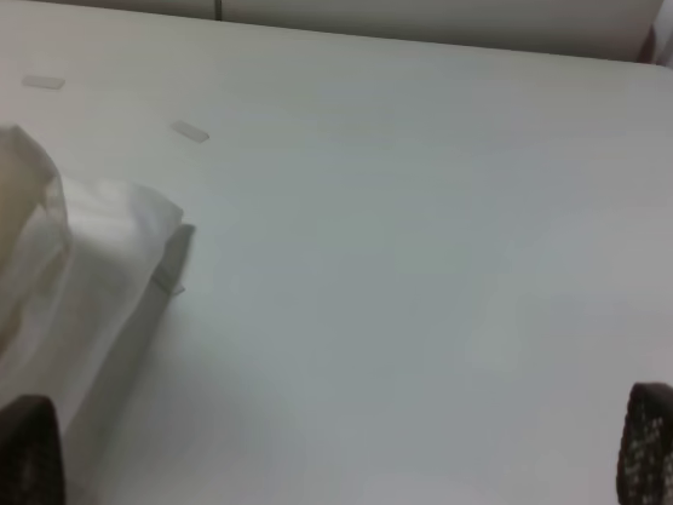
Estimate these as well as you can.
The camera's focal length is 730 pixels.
[INFO] farthest of the point at (x=243, y=434) and the point at (x=275, y=240): point at (x=275, y=240)
[INFO] depth of the point at (x=398, y=501) (m): 0.36
[INFO] larger camera distance the point at (x=269, y=494) or the point at (x=602, y=153): point at (x=602, y=153)
[INFO] closer: the point at (x=311, y=435) or the point at (x=636, y=241): point at (x=311, y=435)
[INFO] straight-line distance the point at (x=311, y=435) to the point at (x=602, y=153) (m): 0.34
